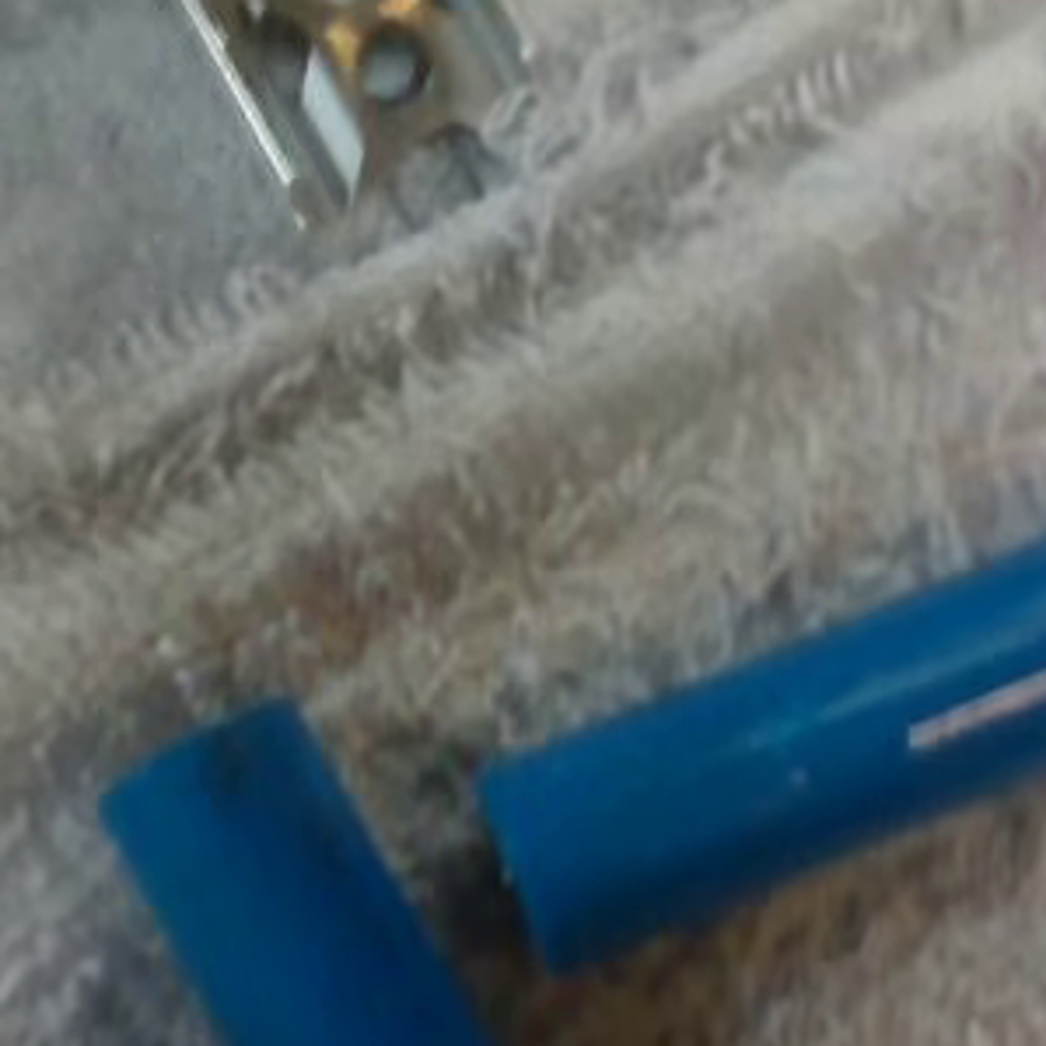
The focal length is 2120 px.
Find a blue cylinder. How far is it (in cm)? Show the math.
Position in the image: (851, 736)
Opposite edges: (844, 623), (926, 820)
Span in the image = √((926 - 844)² + (820 - 623)²) = 213 px
True span ≈ 1.7 cm
Distance from the camera = focal length × true span / span in the image = 2120 × 1.7 / 213 = 16.9 cm
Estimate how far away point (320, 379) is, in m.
0.18
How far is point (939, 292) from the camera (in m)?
0.19
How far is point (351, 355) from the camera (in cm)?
18.1
